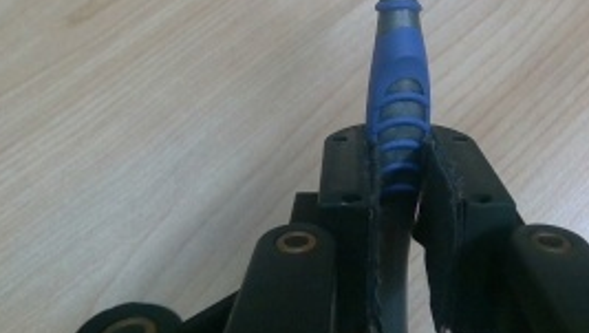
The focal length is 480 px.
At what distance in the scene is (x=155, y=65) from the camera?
201 millimetres

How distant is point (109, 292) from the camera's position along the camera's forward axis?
7.23 inches

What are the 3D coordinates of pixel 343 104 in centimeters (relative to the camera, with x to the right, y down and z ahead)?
(2.0, -2.4, 18.9)

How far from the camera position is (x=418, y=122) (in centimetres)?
9.4

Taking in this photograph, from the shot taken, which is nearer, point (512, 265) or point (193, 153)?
point (512, 265)

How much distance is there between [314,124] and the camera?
188mm

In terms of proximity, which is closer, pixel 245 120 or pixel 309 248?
pixel 309 248

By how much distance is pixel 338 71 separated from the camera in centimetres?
19.2

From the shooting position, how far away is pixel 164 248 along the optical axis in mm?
185

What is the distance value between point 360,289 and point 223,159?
0.12 meters

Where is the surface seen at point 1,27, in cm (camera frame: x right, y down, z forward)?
(-12.2, -5.8, 21.3)

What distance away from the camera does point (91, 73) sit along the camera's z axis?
0.668ft

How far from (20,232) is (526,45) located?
0.21 m

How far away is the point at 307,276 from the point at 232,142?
0.13 m

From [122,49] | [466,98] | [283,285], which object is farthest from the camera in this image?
[122,49]

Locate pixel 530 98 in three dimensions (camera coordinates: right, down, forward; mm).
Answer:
(94, -27, 180)

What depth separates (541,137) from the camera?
176mm

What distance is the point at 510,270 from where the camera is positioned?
0.224ft

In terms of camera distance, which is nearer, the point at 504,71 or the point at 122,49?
the point at 504,71

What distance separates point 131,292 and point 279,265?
0.434ft

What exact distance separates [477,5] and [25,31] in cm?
18.9

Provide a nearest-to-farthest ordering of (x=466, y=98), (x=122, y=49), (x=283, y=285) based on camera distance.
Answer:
1. (x=283, y=285)
2. (x=466, y=98)
3. (x=122, y=49)

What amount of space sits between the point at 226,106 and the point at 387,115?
110 millimetres
